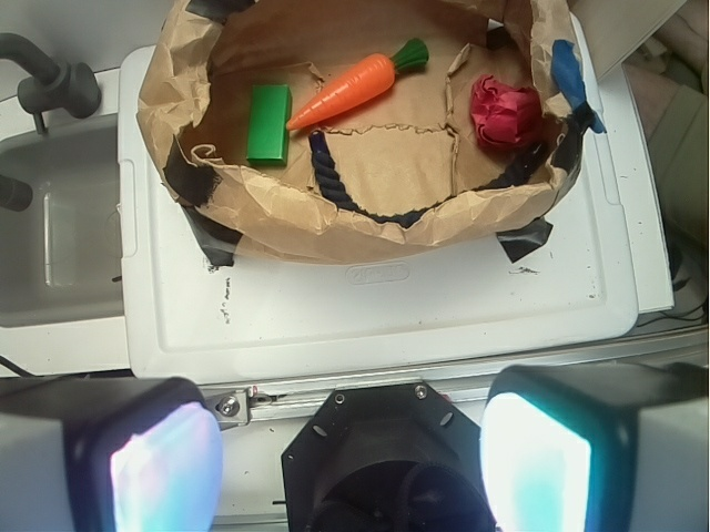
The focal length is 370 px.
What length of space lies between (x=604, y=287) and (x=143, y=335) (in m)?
0.367

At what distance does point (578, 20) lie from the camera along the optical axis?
0.286m

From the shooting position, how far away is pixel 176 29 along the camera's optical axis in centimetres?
19.1

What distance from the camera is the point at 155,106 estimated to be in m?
0.200

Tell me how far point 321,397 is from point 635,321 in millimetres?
255

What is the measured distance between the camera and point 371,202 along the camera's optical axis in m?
0.286

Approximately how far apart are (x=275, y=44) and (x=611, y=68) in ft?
0.904

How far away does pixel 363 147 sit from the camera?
29.1 cm

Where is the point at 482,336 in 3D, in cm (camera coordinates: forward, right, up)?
(27.8, 11.1, -5.0)

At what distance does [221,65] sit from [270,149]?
8.9 cm

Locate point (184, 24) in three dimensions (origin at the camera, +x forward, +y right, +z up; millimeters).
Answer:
(191, -84, 136)

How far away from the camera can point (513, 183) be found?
272 millimetres

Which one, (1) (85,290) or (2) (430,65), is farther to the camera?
(1) (85,290)

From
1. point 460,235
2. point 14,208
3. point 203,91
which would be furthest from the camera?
point 14,208

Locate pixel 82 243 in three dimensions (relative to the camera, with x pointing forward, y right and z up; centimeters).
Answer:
(37.9, -27.4, 3.0)

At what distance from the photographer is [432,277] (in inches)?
11.14

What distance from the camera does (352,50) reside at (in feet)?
0.983

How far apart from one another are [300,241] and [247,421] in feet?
0.564

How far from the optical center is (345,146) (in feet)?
0.955

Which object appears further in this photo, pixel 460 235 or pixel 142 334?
pixel 142 334

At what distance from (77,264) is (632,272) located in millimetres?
525

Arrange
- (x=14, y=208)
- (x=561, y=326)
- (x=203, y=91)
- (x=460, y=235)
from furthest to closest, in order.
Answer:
(x=14, y=208) → (x=561, y=326) → (x=203, y=91) → (x=460, y=235)
